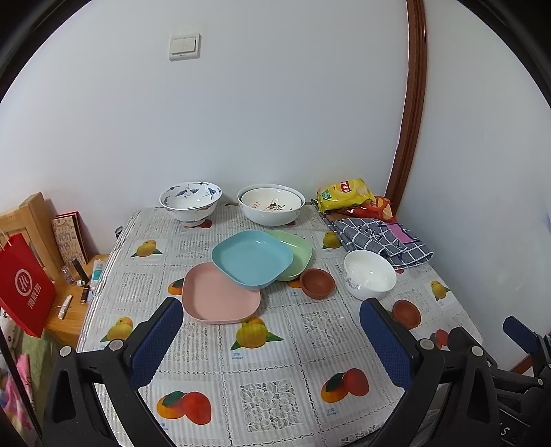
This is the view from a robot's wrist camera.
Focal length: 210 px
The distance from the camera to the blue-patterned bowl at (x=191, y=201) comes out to 24.6 inches.
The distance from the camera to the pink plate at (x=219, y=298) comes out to 15.0 inches.
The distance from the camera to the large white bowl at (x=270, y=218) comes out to 21.6 inches.
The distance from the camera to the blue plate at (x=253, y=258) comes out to 17.0 inches.
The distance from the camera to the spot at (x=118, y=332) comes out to 11.1 inches.
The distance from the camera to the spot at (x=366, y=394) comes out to 9.6 inches.
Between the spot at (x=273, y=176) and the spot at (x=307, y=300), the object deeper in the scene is the spot at (x=273, y=176).
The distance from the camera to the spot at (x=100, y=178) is 21.0 inches.
